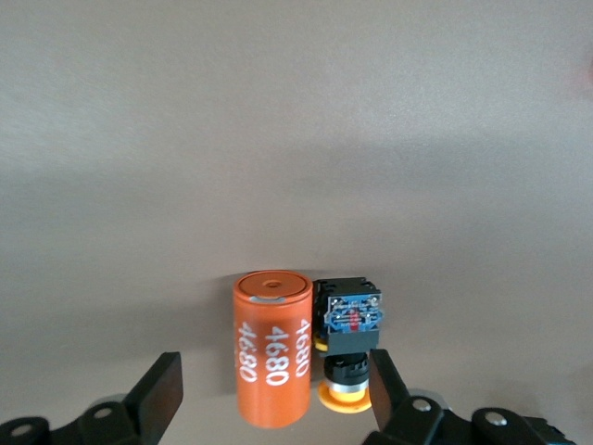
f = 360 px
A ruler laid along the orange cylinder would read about 9.0 cm.
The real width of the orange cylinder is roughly 4.3 cm.
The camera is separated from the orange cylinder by 19.5 cm.
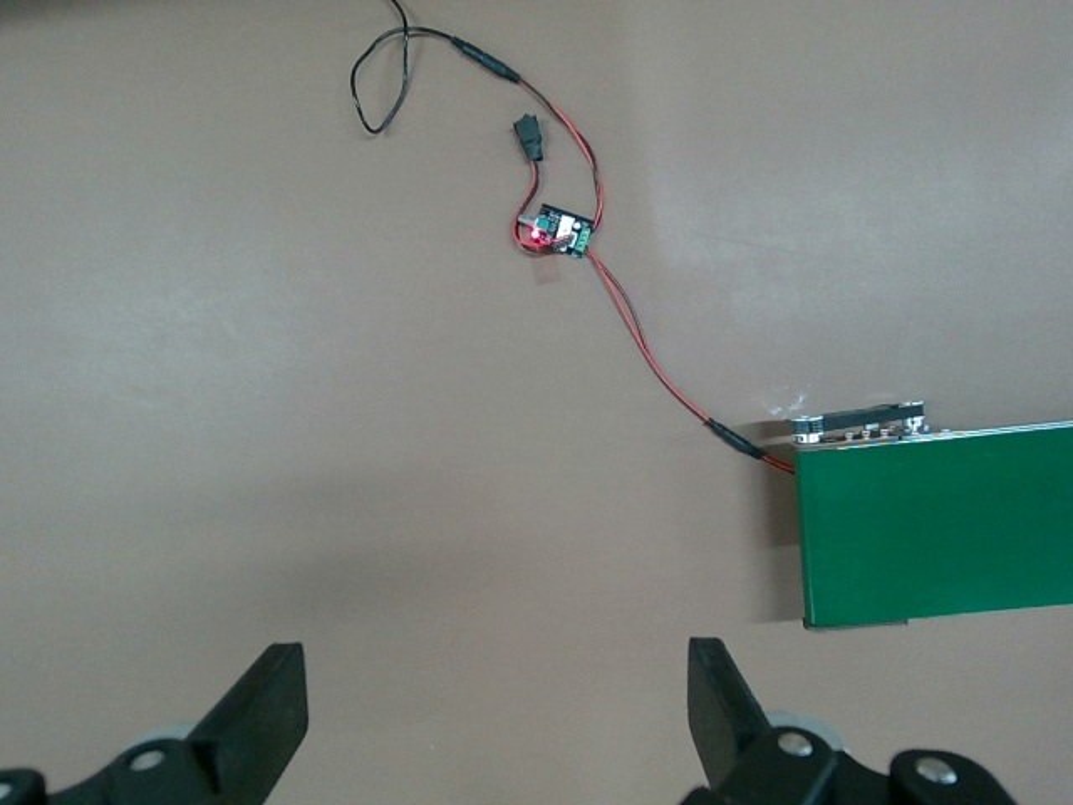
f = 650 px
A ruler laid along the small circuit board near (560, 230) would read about 5.2 cm.
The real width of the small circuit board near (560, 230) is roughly 3.5 cm.
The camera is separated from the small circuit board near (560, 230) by 57.1 cm.
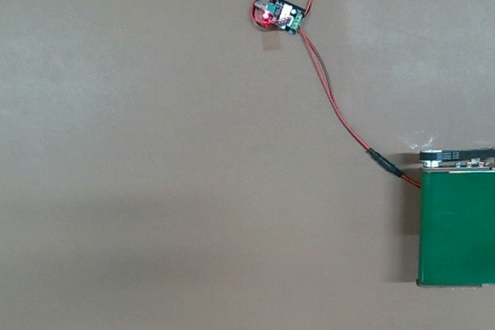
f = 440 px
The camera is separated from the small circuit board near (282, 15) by 56.9 cm.
